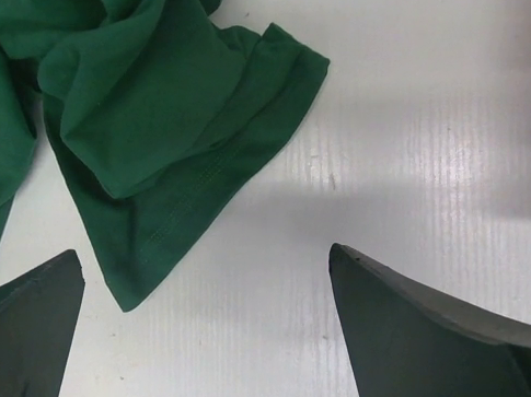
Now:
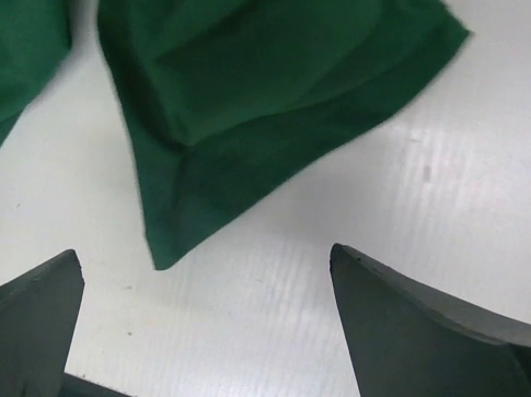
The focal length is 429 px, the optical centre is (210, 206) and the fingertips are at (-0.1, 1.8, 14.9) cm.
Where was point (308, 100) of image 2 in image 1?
[204, 142]
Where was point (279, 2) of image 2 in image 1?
[151, 74]
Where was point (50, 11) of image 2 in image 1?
[11, 115]
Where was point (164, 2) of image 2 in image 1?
[64, 93]
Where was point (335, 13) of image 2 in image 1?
[200, 71]
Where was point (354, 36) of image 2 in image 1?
[225, 85]
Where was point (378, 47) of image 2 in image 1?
[252, 88]
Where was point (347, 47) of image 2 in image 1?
[223, 94]
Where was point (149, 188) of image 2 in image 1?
[100, 242]
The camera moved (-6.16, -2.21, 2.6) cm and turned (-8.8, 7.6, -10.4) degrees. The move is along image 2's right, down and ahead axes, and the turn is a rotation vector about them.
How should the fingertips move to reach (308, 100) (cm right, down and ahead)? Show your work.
Same point in image 1: (204, 142)
Lens distortion: small
With the camera's turn undone = (204, 142) rotated by (8.8, -7.6, 10.4) degrees = (164, 67)
Parallax in x = 164 − 308 = -144 px
Pixels from centre = 164 − 210 = -46 px
Depth = (focal length × move right − pixels from centre × move ahead) ÷ parallax = (429 × (-6.16) − (-46) × 2.6) ÷ (-144) = (-2642.64 − (-119.6)) ÷ (-144) = -2523.04 ÷ (-144) = 17.5 cm
Right of the camera = (x − centre x) × depth ÷ focal length = (308 − 210) × 17.5 ÷ 429 = 4.0 cm
Down from the camera = (y − centre y) × depth ÷ focal length = (100 − 206) × 17.5 ÷ 429 = -4.3 cm
From the fingertips = (right, down, depth) − fingertips = (4.0, -4.3, 17.5) − (-0.1, 1.8, 14.9) = (4.1, -6.1, 2.6) cm
Would the fingertips close on that exact spot? no
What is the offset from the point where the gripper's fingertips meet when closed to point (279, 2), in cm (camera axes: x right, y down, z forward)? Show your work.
Same point in image 1: (151, 74)
Lens distortion: small
With the camera's turn undone = (151, 74) rotated by (8.8, -7.6, 10.4) degrees = (120, -21)
Parallax in x = 120 − 279 = -159 px
Pixels from centre = 120 − 210 = -90 px
Depth = (focal length × move right − pixels from centre × move ahead) ÷ parallax = (429 × (-6.16) − (-90) × 2.6) ÷ (-159) = (-2642.64 − (-234)) ÷ (-159) = -2408.64 ÷ (-159) = 15.1 cm
Right of the camera = (x − centre x) × depth ÷ focal length = (279 − 210) × 15.1 ÷ 429 = 2.4 cm
Down from the camera = (y − centre y) × depth ÷ focal length = (2 − 206) × 15.1 ÷ 429 = -7.2 cm
From the fingertips = (right, down, depth) − fingertips = (2.4, -7.2, 15.1) − (-0.1, 1.8, 14.9) = (2.5, -9.0, 0.2) cm
Would the fingertips close on that exact spot? no
